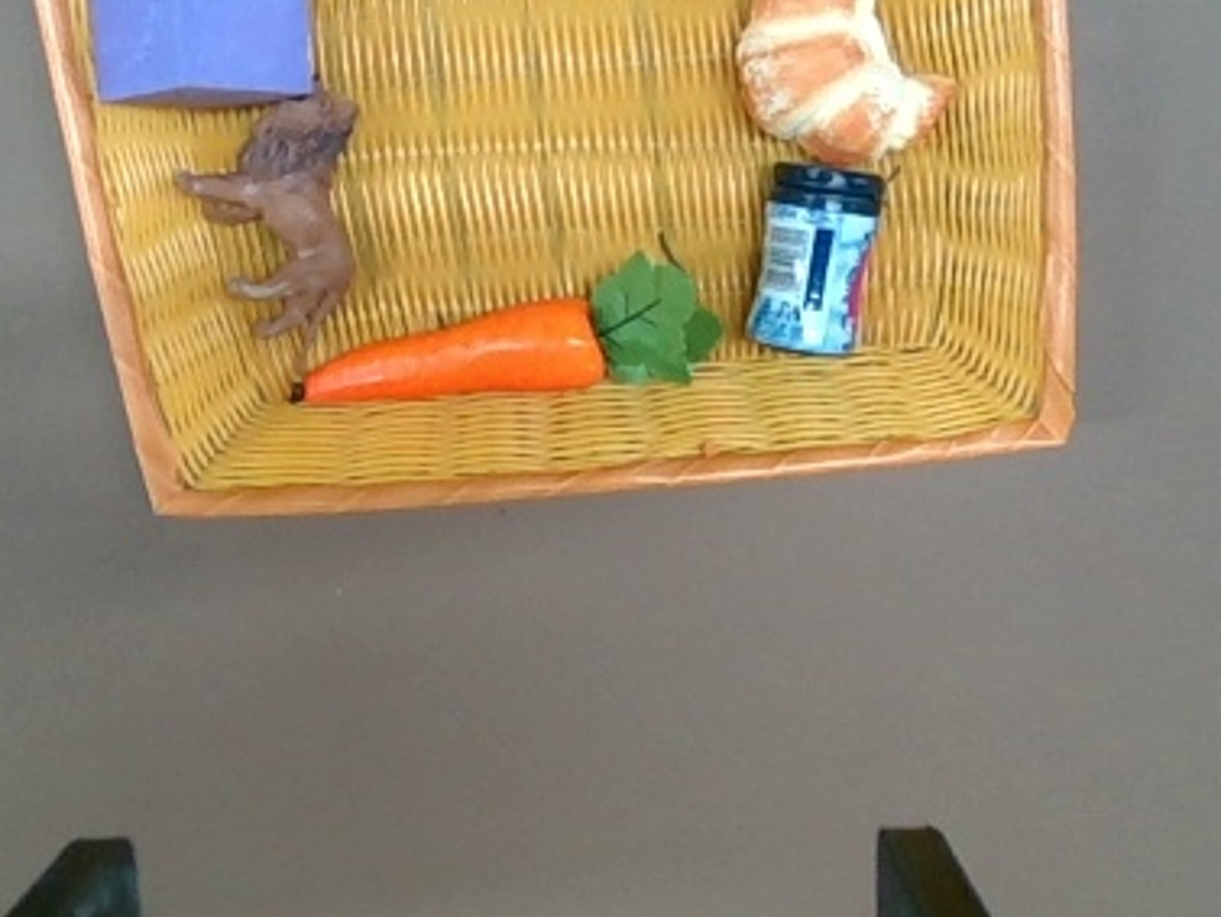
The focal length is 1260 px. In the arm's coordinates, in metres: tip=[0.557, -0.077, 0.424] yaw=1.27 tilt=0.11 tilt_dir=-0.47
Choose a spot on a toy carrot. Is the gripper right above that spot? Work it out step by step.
Toy carrot: at (636, 332)
Going straight down, the gripper lands at: (577, 335)
Offset right in the picture: about 0.025 m
Offset up in the picture: about 0.001 m
Picture right, in the arm's axes = (cos(yaw), sin(yaw)) = (cos(1.27), sin(1.27)) = (0.296, 0.955)
Picture up, in the arm's axes = (-sin(yaw), cos(yaw)) = (-0.955, 0.296)
Move = offset right * picture right + offset up * picture up = 0.025 * (0.296, 0.955) + 0.001 * (-0.955, 0.296) = (0.006, 0.024) m
New position = tip + move = (0.557, -0.077) + (0.006, 0.024) = (0.563, -0.053) m
Distance to move = sqrt(0.006^2 + 0.024^2) = 0.025 m
Lined up (within 0.02 m)? 0.025 >= 0.02, so no
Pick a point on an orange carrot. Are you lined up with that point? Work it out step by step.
Orange carrot: at (529, 348)
Going straight down, the gripper lands at: (577, 335)
Offset right in the picture: about -0.021 m
Offset up in the picture: about -0.006 m
Picture right, in the arm's axes = (cos(yaw), sin(yaw)) = (cos(1.27), sin(1.27)) = (0.296, 0.955)
Picture up, in the arm's axes = (-sin(yaw), cos(yaw)) = (-0.955, 0.296)
Move = offset right * picture right + offset up * picture up = -0.021 * (0.296, 0.955) + (-0.006) * (-0.955, 0.296) = (0.000, -0.022) m
New position = tip + move = (0.557, -0.077) + (0.000, -0.022) = (0.557, -0.099) m
Distance to move = sqrt(0.000^2 + (-0.022)^2) = 0.022 m
Lined up (within 0.02 m)? 0.022 >= 0.02, so no
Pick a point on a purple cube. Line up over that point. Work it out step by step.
Purple cube: at (195, 8)
Going straight down, the gripper lands at: (577, 335)
Offset right in the picture: about -0.138 m
Offset up in the picture: about 0.134 m
Picture right, in the arm's axes = (cos(yaw), sin(yaw)) = (cos(1.27), sin(1.27)) = (0.296, 0.955)
Picture up, in the arm's axes = (-sin(yaw), cos(yaw)) = (-0.955, 0.296)
Move = offset right * picture right + offset up * picture up = -0.138 * (0.296, 0.955) + 0.134 * (-0.955, 0.296) = (-0.169, -0.092) m
New position = tip + move = (0.557, -0.077) + (-0.169, -0.092) = (0.388, -0.169) m
Distance to move = sqrt((-0.169)^2 + (-0.092)^2) = 0.192 m
Lined up already (within 0.02 m)? 0.192 >= 0.02, so no
